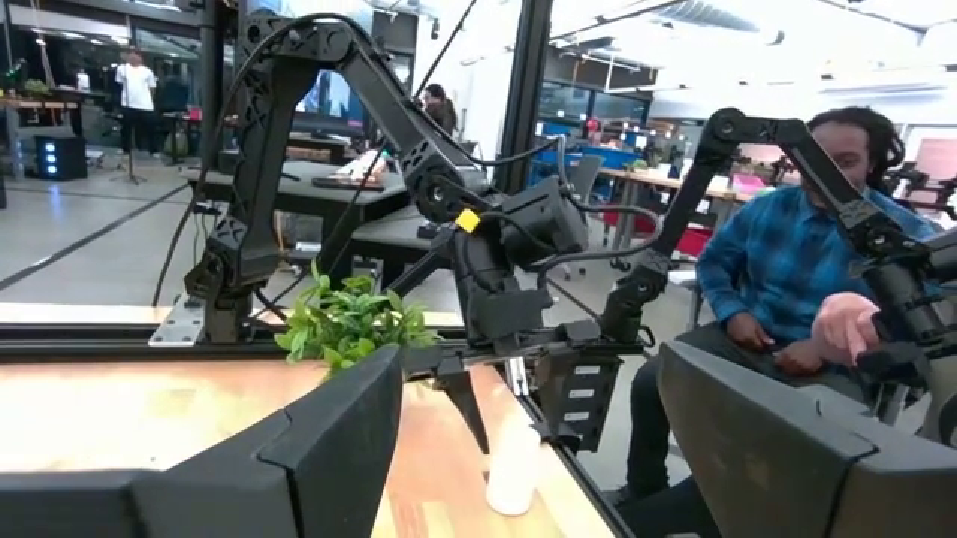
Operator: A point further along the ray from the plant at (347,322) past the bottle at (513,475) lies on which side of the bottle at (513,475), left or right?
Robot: right
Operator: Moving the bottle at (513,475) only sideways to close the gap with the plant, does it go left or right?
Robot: left
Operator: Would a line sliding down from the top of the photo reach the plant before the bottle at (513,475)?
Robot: yes
